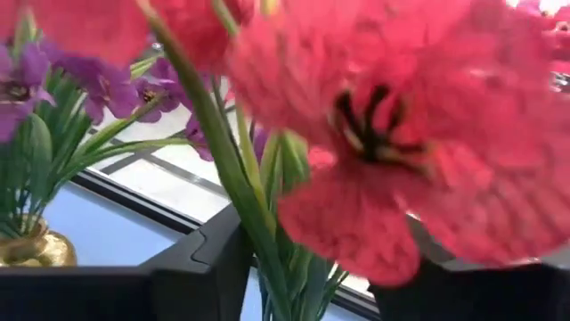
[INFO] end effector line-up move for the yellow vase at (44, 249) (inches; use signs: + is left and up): 7.7, -3.4
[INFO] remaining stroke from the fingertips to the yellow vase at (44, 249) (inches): 3.4
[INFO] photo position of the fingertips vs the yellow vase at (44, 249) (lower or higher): higher
